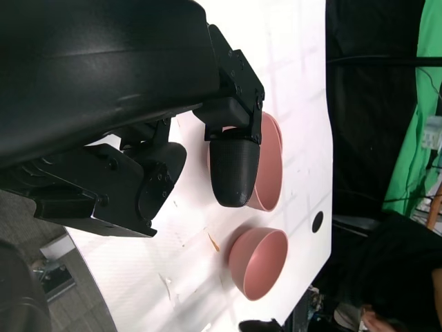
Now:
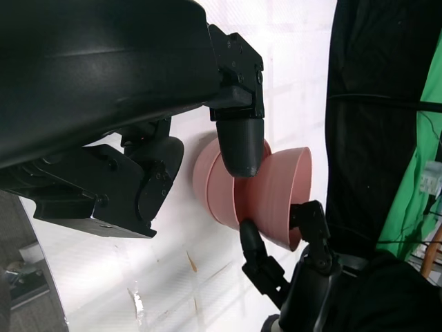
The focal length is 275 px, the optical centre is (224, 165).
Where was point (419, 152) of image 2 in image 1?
[420, 109]
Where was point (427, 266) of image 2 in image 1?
[432, 218]
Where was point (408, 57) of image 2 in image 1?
[404, 11]
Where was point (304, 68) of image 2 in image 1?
[302, 38]
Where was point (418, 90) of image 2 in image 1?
[415, 45]
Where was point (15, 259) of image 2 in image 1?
[37, 257]
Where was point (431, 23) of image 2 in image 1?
out of view
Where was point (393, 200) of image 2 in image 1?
[396, 160]
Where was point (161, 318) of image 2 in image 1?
[191, 297]
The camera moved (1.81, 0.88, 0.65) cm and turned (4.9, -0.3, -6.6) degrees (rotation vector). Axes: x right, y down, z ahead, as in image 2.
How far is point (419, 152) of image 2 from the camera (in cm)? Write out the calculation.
Same point in image 1: (420, 109)
Lens distortion: small
Corrected for the turn = (420, 109) rotated by (-4.9, 0.3, 6.6) degrees = (424, 156)
Shift in x = 424 - 419 = 5 px, too small to triangulate
Estimated depth ≈ 81.2 cm
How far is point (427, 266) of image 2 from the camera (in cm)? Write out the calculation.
Same point in image 1: (432, 218)
Lens distortion: small
Corrected for the turn = (432, 218) rotated by (-4.9, 0.3, 6.6) degrees = (430, 268)
Shift in x = 430 - 427 = 3 px, too small to triangulate
Estimated depth ≈ 104.0 cm
